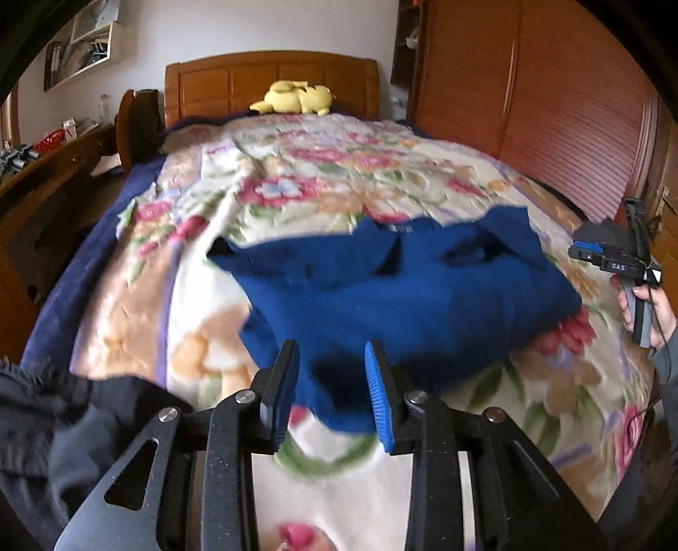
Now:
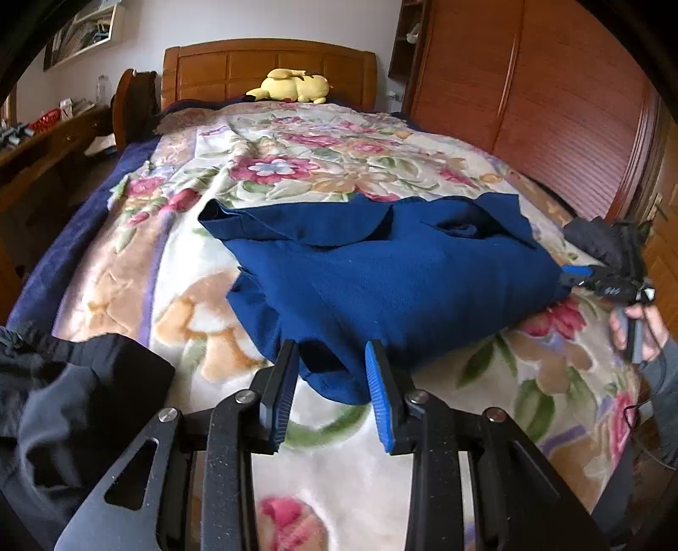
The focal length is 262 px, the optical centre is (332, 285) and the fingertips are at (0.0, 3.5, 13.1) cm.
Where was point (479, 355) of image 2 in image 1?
[487, 383]
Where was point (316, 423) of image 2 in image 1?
[328, 455]
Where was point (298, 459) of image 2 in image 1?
[312, 487]
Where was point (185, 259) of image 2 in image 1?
[196, 294]
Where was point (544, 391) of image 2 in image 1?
[551, 412]
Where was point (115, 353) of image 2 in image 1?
[135, 397]
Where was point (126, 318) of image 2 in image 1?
[142, 354]
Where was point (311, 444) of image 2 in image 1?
[323, 474]
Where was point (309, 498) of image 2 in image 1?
[321, 524]
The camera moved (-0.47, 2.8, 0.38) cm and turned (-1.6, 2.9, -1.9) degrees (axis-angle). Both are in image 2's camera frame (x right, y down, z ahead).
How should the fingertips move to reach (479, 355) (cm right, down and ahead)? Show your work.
Same point in image 1: (487, 383)
Lens distortion: too large to triangulate
Estimated depth: about 24.4 cm
Right of the camera: about 15.9 cm
Down from the camera: about 7.6 cm
From the fingertips = (right, down, depth) - fingertips = (15.9, 7.6, 24.4) - (0.0, 3.5, 13.1) = (15.9, 4.1, 11.3) cm
Between the fingers? no
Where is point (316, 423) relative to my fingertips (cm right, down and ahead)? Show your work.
Same point in image 1: (328, 455)
Lens distortion: too large to triangulate
Estimated depth: about 17.9 cm
Right of the camera: about -1.2 cm
Down from the camera: about 10.5 cm
From the fingertips = (right, down, depth) - fingertips = (-1.2, 10.5, 17.9) - (0.0, 3.5, 13.1) = (-1.2, 7.0, 4.8) cm
Between the fingers? no
